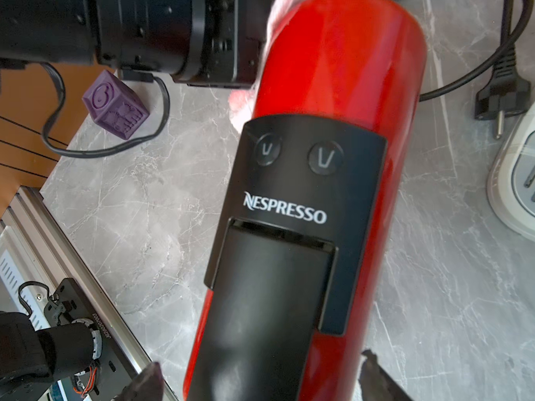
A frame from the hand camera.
Question: If you counted objects on each side of the photo's vertical midline, which side's count, left or right, would include the purple cube @ 114,106?
Answer: Left.

Question: Stitching this image onto the left end of a panorama, would the purple cube @ 114,106 sit nearer the stitch line than the far edge?
Answer: No.

